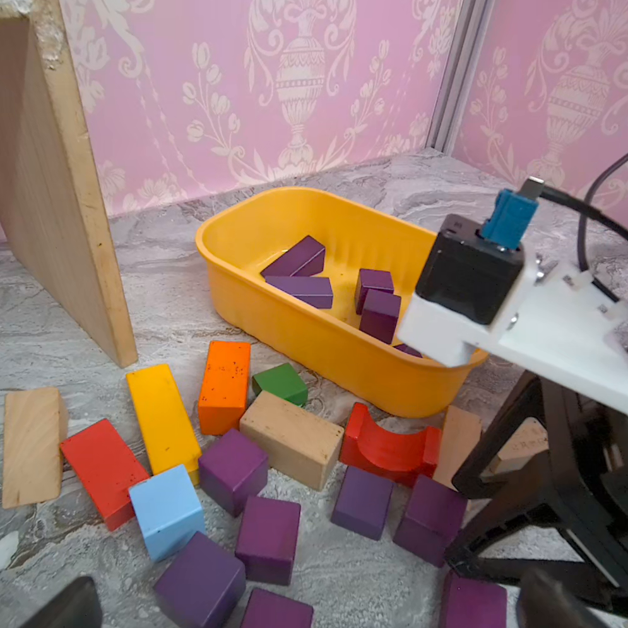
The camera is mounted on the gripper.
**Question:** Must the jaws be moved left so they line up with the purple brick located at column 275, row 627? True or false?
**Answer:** True.

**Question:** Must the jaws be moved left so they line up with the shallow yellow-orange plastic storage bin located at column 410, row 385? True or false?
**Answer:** False.

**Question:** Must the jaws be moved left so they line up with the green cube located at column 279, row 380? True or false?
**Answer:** True.

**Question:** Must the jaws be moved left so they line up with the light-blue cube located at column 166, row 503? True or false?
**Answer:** True.

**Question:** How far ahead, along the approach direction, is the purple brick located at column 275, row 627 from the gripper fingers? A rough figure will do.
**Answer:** Still 5 centimeters.

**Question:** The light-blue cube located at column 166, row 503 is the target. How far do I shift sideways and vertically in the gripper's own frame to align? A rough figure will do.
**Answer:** The in-plane displacement from the gripper axis to the light-blue cube located at column 166, row 503 amounts to 7 centimeters left and 8 centimeters down.

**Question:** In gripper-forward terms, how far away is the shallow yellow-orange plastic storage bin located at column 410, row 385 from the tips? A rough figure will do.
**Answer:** Around 17 centimeters forward.

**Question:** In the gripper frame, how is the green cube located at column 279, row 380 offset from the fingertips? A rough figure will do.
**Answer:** In the end effector's own frame, reaching the green cube located at column 279, row 380 takes a move of 2 centimeters left, 7 centimeters down and 20 centimeters forward.

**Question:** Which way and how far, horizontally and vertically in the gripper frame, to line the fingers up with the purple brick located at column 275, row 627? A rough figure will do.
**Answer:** To line the gripper up with the purple brick located at column 275, row 627 in its own frame, it should move 2 centimeters left and 10 centimeters down.

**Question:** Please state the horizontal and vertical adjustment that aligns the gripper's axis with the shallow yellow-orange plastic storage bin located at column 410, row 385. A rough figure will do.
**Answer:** It's 6 centimeters right and 5 centimeters down in the gripper's frame.

